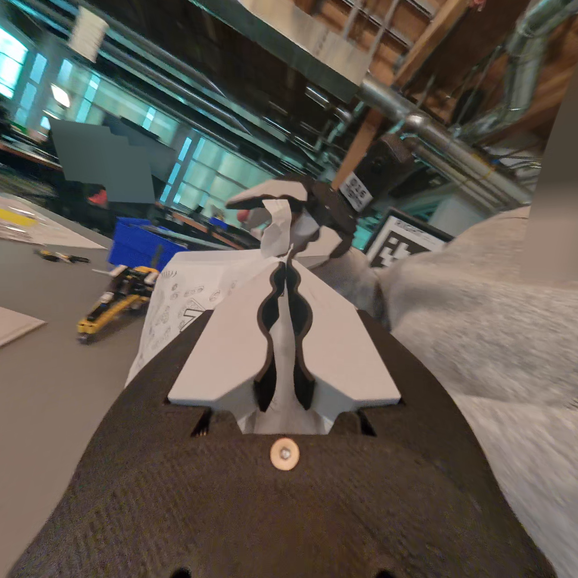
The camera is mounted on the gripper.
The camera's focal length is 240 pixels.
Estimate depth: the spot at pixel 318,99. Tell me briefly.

About 271 cm.

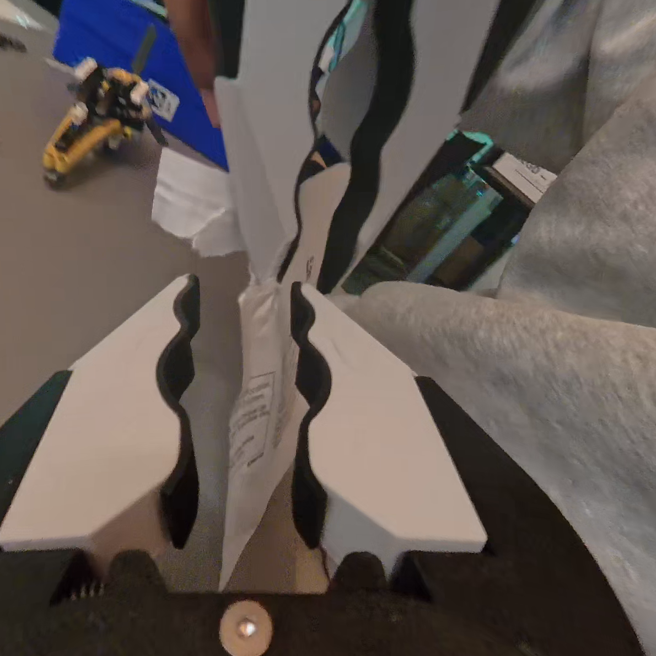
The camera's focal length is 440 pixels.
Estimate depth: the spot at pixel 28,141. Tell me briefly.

About 31 cm.

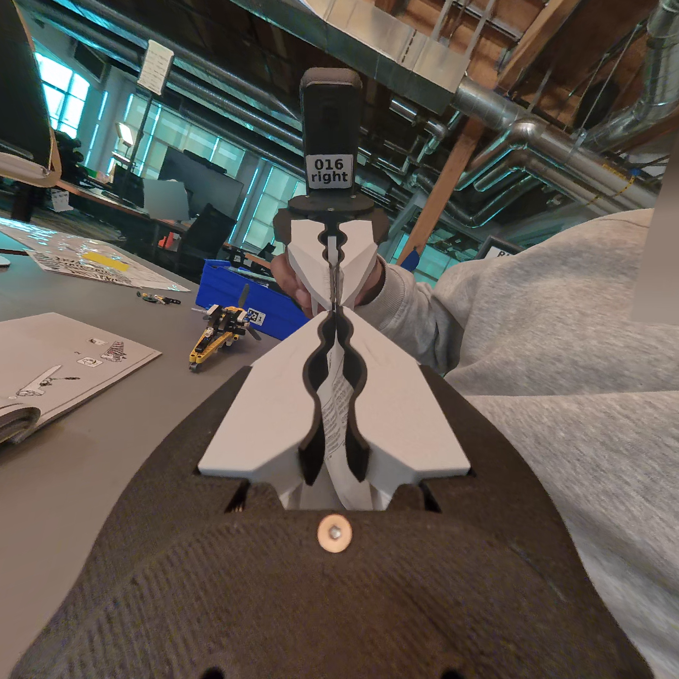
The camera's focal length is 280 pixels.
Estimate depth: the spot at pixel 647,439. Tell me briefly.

About 14 cm.

